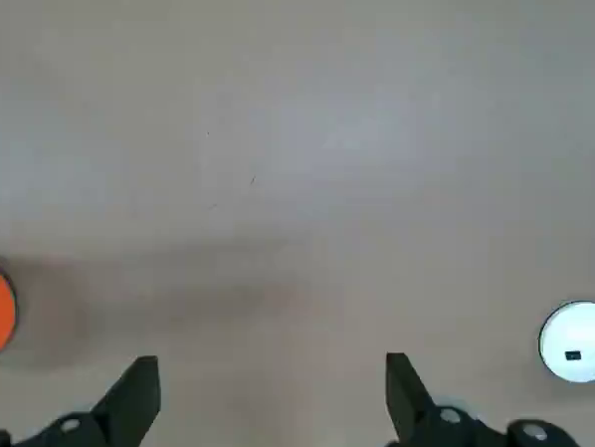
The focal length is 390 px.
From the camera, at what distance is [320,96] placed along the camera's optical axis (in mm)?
592

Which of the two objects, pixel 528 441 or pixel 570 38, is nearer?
pixel 528 441

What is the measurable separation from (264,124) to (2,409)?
64.1cm

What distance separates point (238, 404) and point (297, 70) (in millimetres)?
553

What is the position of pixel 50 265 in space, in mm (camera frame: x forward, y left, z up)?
(614, 397, -67)

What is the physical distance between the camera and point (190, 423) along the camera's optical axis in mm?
652

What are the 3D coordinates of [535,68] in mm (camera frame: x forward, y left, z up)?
(594, -371, 242)

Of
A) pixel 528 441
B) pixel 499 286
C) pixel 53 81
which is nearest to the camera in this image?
pixel 528 441

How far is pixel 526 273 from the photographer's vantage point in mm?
632

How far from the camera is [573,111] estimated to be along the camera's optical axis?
1.977 feet

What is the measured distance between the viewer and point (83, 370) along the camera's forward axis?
2.089 ft

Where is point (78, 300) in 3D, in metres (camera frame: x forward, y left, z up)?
(0.622, 0.356, -0.124)

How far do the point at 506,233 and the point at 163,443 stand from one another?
67.5 cm

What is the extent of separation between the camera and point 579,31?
1.930 feet

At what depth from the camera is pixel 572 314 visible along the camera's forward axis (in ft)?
2.09

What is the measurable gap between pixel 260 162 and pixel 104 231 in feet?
0.89

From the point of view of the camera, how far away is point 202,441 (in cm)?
65.6

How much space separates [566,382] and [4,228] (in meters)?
0.96

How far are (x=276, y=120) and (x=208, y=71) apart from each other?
12.7 centimetres

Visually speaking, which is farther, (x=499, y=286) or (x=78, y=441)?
(x=499, y=286)

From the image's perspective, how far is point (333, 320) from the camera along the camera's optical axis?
63.5cm

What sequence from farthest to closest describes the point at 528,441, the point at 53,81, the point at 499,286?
the point at 499,286, the point at 53,81, the point at 528,441
